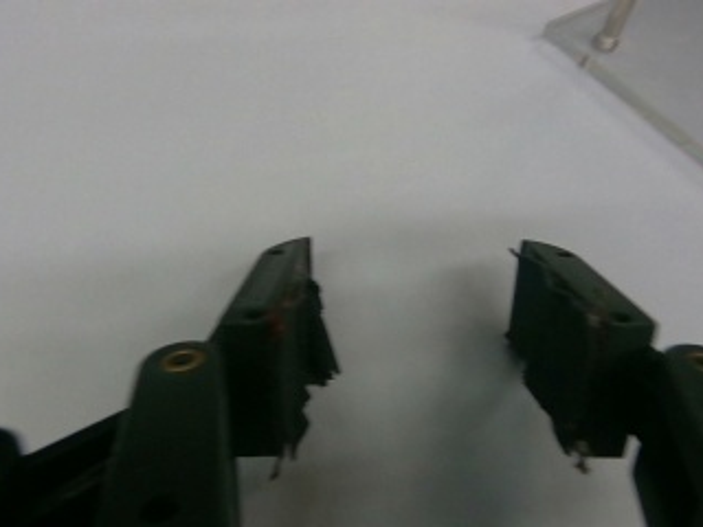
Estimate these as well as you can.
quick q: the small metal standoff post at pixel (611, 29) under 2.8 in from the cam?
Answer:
no
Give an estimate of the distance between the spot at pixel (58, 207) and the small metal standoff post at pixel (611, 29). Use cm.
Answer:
17.1 cm
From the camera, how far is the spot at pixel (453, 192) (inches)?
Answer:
4.9 in
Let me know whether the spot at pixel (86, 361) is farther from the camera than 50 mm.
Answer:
yes
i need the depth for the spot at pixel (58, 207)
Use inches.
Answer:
4.8 in
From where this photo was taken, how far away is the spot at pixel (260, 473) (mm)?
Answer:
92 mm
